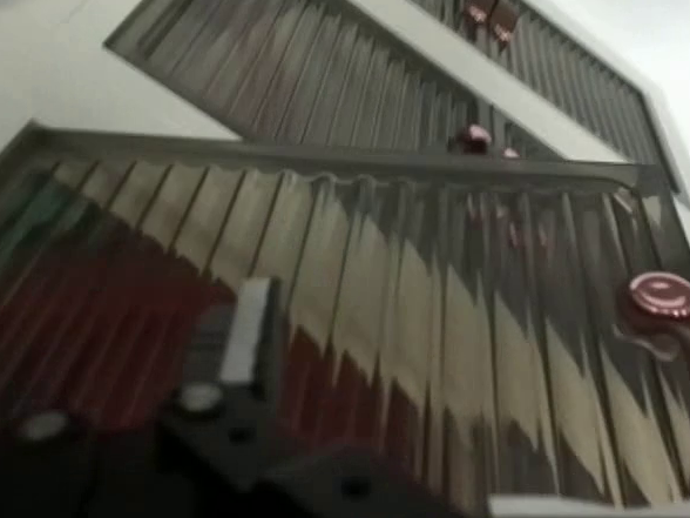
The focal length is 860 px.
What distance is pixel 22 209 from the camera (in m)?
0.274

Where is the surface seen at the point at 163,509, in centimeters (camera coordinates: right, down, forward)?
(-2.3, 3.2, 11.3)

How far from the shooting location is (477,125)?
499 millimetres

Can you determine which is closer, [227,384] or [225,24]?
[227,384]

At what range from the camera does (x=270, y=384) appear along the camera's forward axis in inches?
5.08

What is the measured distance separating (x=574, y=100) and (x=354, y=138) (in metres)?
0.290

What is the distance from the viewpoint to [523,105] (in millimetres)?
560

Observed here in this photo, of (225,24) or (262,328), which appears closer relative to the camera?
(262,328)

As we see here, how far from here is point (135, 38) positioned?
14.36 inches

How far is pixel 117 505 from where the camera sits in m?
0.109

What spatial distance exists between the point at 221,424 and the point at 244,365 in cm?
1.6

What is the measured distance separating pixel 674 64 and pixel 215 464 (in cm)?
80.0

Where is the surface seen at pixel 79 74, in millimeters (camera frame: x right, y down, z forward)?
(-102, -71, 328)

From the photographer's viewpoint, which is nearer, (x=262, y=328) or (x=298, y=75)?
(x=262, y=328)

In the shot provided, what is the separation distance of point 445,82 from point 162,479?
17.24 inches

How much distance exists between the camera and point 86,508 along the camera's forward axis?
9.7 cm

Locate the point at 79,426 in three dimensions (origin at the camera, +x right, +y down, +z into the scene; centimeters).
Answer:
(-3.3, 2.1, 10.9)

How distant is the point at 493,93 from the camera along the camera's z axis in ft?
1.789

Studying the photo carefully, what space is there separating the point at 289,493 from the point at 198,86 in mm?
301

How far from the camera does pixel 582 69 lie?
28.41 inches

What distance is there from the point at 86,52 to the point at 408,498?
0.291 m
